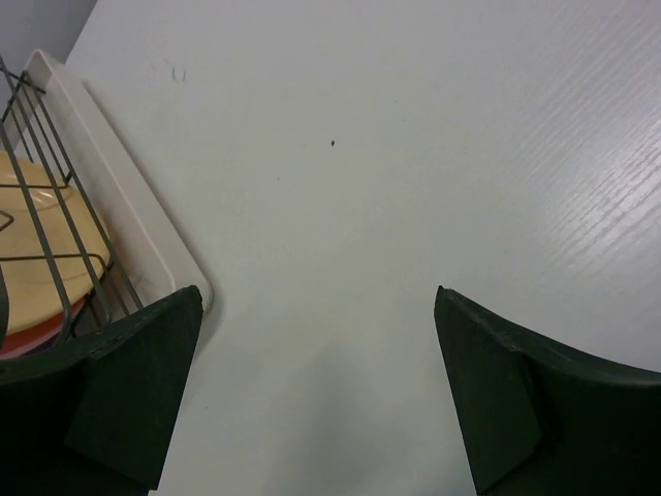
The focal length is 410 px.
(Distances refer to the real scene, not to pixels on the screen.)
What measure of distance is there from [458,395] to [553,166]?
122mm

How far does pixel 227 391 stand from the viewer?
0.276m

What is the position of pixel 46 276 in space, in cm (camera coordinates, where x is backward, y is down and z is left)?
(-27.1, 1.9, 19.4)

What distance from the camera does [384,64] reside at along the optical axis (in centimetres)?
24.3

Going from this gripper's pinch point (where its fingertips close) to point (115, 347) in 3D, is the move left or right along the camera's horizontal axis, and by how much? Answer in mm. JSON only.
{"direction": "left", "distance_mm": 44}

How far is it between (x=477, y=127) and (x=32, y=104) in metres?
0.495

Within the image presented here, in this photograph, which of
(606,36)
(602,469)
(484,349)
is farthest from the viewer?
(606,36)

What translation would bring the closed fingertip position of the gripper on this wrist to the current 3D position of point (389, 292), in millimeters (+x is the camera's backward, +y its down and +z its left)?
(-73, 6, -37)

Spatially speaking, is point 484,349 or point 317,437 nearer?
point 484,349

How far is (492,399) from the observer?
3.84 inches

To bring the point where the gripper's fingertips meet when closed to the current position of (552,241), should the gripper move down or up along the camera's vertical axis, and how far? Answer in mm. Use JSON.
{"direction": "up", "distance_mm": 22}

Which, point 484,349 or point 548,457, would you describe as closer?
point 548,457

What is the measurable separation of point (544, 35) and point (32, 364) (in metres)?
0.238

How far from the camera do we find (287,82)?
28.4 centimetres

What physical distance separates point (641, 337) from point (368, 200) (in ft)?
0.471

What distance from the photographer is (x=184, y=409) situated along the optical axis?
297 mm

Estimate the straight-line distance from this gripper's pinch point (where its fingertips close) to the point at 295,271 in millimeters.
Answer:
111

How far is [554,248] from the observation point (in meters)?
0.182

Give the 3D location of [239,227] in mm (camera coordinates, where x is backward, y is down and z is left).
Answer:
(-291, -15, 68)

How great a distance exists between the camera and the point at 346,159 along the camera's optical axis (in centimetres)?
24.9

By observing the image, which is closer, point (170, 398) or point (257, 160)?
point (170, 398)

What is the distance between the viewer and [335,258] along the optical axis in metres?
0.244

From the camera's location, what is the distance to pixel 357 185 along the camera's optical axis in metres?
0.242

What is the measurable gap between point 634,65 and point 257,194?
21.9 centimetres

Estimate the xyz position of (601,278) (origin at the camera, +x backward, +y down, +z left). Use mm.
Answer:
(-171, 13, -114)

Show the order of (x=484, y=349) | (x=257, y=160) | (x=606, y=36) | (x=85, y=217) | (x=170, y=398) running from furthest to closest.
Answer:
(x=85, y=217) > (x=257, y=160) > (x=606, y=36) > (x=170, y=398) > (x=484, y=349)
